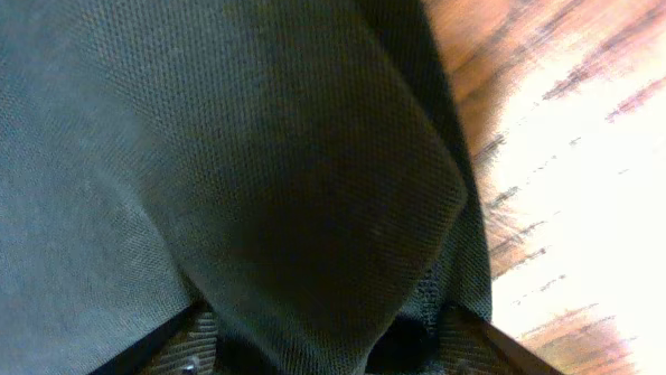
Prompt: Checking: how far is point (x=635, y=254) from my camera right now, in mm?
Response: 87 millimetres

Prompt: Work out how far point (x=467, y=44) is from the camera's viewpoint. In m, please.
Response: 0.068 metres

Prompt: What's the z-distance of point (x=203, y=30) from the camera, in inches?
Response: 2.6 inches

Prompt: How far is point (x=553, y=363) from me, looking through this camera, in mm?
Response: 108 millimetres

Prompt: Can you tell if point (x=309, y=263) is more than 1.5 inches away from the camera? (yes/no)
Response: yes

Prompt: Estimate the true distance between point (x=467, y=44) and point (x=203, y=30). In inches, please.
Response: 1.9 inches

